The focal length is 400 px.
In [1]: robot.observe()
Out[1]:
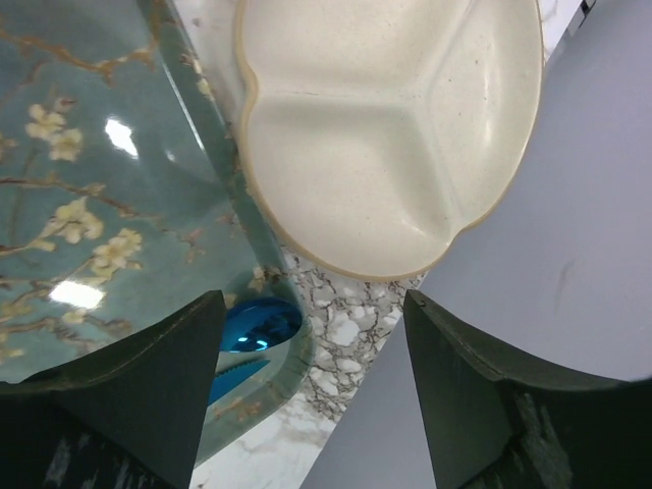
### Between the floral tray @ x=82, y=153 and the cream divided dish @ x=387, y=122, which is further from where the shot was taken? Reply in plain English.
Of the two, the cream divided dish @ x=387, y=122 and the floral tray @ x=82, y=153, the farther is the cream divided dish.

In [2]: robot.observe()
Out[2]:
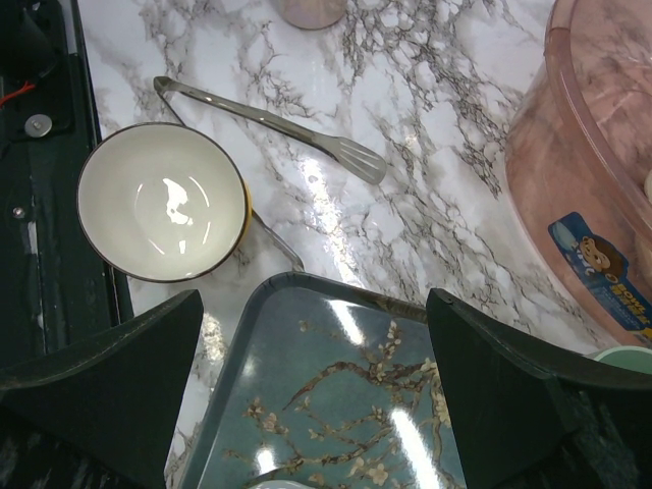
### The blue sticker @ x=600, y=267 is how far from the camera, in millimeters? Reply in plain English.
The camera is separated from the blue sticker @ x=600, y=267 by 304 millimetres.

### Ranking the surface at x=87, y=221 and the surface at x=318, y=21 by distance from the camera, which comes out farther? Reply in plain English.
Depth comparison of the surface at x=87, y=221 and the surface at x=318, y=21: the farther is the surface at x=318, y=21.

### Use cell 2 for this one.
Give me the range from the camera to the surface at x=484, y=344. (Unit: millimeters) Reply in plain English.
Measured from the camera, the surface at x=484, y=344 is 94 millimetres away.

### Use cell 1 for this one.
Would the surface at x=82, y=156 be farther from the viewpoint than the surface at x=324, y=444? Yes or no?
no

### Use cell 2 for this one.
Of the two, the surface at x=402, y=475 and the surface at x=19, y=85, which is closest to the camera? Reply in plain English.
The nearer to the camera, of the surface at x=402, y=475 and the surface at x=19, y=85, is the surface at x=402, y=475.

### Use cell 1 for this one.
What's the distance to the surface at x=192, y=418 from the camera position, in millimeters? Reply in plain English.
The estimated depth of the surface at x=192, y=418 from the camera is 111 millimetres.

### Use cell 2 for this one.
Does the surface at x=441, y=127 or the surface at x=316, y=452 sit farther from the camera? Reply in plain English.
Out of the surface at x=441, y=127 and the surface at x=316, y=452, the one further from the camera is the surface at x=441, y=127.

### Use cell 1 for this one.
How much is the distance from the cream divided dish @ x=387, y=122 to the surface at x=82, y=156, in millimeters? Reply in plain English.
The direct distance between the cream divided dish @ x=387, y=122 and the surface at x=82, y=156 works out to 152 millimetres.

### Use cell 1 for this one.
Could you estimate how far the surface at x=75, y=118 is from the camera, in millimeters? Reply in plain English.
Looking through the camera, the surface at x=75, y=118 is about 171 millimetres away.

